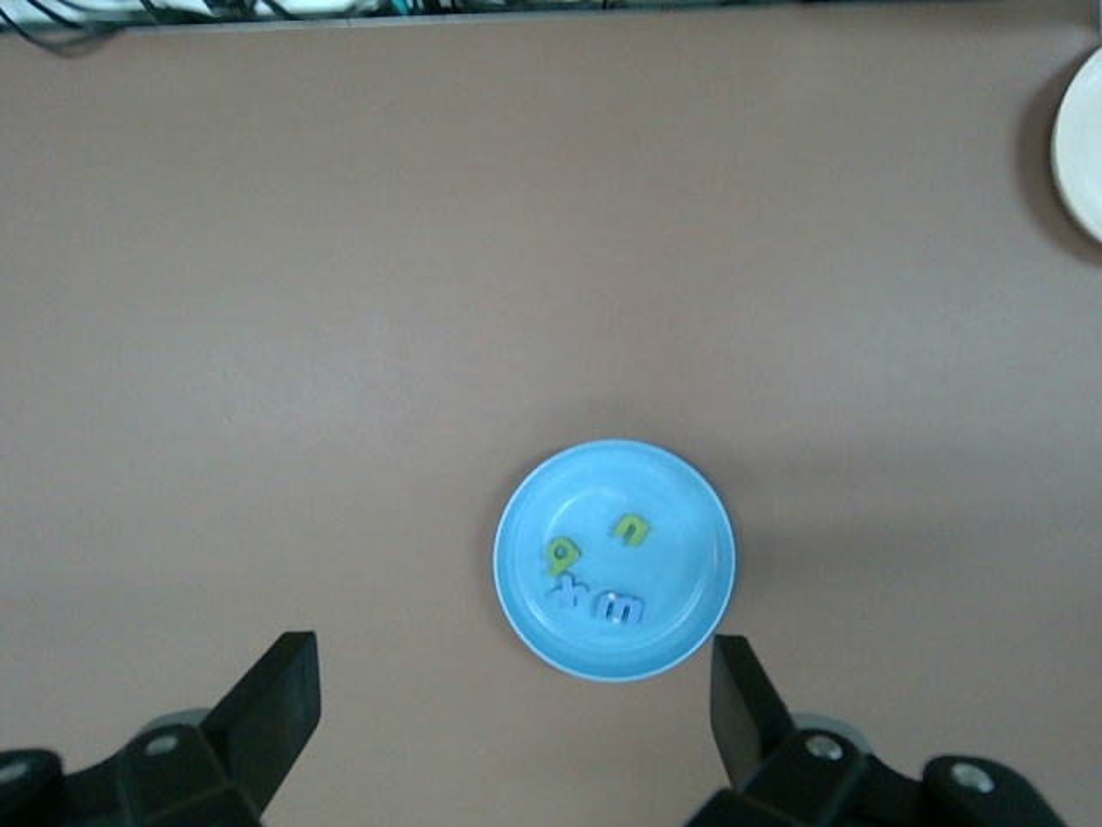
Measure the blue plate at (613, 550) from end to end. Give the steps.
True size ≈ 19.8 cm
Endpoints: (495, 560), (734, 560)
Apparent size = 734 - 495 = 239 px
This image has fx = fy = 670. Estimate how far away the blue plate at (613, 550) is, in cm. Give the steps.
Depth = focal length · true size / apparent size = 670 · 19.8 / 239 = 55.5 cm
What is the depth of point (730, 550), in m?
0.55
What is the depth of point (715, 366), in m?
0.58
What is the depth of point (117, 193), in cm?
57.3
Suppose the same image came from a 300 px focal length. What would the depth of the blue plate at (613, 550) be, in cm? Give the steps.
Depth = focal length · true size / apparent size = 300 · 19.8 / 239 = 24.9 cm
